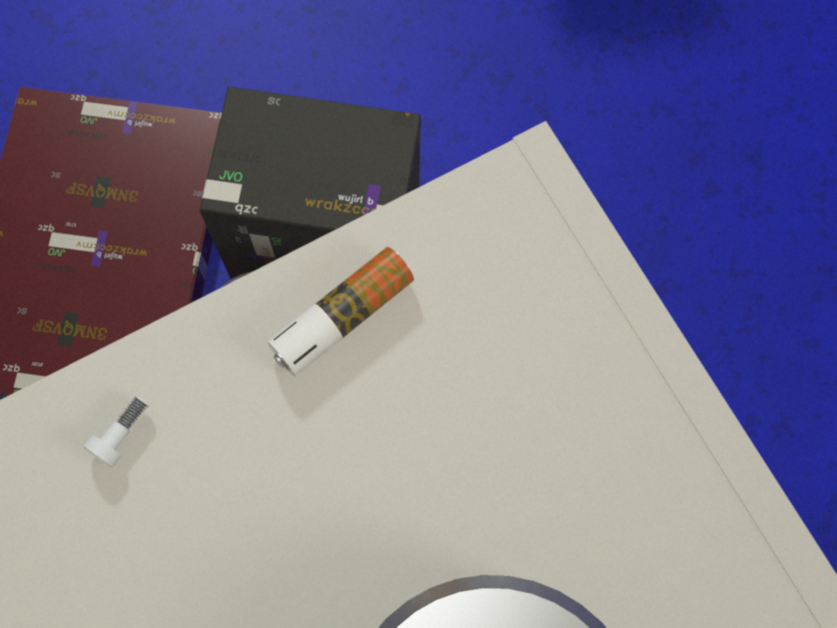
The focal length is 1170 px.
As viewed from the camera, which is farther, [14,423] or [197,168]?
[197,168]

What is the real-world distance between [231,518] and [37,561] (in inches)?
2.38

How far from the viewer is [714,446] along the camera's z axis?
14.64 inches

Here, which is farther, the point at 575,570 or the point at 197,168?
the point at 197,168

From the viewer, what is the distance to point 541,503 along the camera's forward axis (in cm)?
36.7

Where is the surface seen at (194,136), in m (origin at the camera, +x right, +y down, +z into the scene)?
(-0.137, -0.108, 0.718)

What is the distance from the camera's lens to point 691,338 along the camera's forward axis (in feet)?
2.331

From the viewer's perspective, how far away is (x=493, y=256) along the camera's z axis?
391 mm

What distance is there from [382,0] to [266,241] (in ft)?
0.905

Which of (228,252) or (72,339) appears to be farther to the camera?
(72,339)

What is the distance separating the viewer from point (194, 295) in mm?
695

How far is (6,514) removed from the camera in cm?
36.4

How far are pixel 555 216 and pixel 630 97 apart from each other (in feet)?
1.276

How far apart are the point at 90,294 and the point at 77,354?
0.120 ft

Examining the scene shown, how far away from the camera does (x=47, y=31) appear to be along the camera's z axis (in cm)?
76.8

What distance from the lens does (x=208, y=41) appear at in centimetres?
76.7

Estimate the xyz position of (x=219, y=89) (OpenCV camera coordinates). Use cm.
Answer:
(-12.9, -14.5, 75.7)
